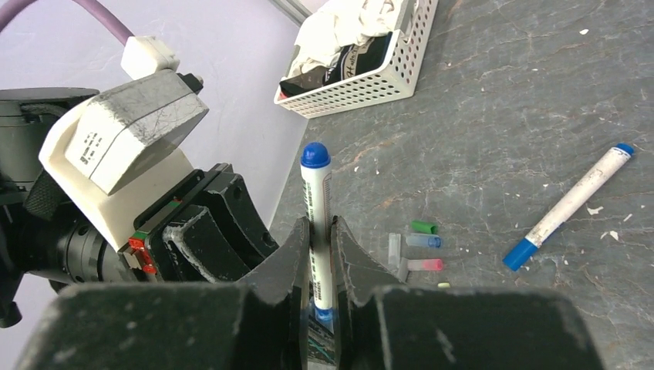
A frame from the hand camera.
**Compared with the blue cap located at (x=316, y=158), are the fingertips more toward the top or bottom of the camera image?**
bottom

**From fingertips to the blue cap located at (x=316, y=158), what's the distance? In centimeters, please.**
about 3.6 centimeters

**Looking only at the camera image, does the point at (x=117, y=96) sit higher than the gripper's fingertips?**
yes

